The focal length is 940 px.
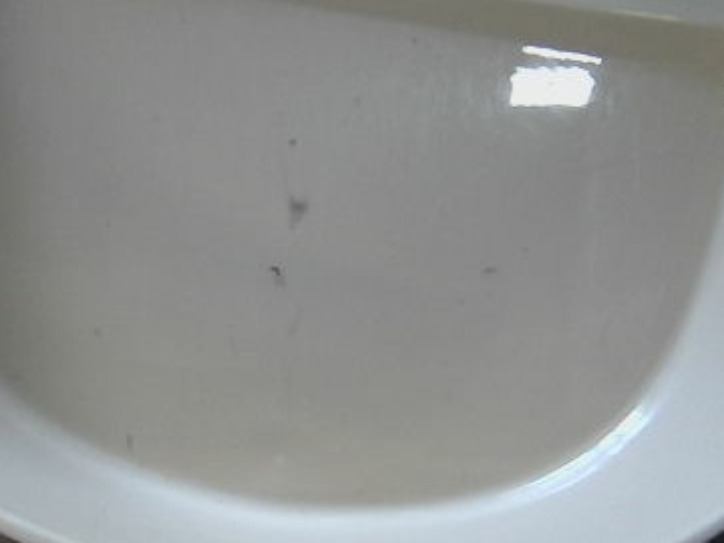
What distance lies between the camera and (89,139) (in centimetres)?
22.5

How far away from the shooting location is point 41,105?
22.5 cm

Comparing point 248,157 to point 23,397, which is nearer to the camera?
point 23,397

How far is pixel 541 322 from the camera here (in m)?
0.230

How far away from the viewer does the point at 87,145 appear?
0.224 m

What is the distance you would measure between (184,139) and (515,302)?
0.295ft

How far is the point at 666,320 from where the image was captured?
23.6 centimetres

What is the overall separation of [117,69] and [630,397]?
148 mm

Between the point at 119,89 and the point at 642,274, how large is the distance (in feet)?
0.447

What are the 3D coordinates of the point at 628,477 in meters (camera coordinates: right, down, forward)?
(0.062, 0.048, 0.221)

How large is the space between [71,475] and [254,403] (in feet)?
0.146

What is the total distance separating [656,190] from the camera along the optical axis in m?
0.244

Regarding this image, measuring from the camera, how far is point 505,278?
23.2 centimetres

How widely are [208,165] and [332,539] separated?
3.69 inches

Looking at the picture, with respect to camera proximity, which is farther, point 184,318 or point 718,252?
point 718,252

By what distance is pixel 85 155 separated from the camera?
224mm

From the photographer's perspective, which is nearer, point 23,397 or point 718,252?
point 23,397

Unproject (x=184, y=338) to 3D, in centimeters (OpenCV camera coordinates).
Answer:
(-4.2, 1.6, 21.6)

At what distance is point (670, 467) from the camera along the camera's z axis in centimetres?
22.2

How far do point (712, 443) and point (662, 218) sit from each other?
57 millimetres

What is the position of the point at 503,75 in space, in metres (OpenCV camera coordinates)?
(0.036, -0.049, 0.245)
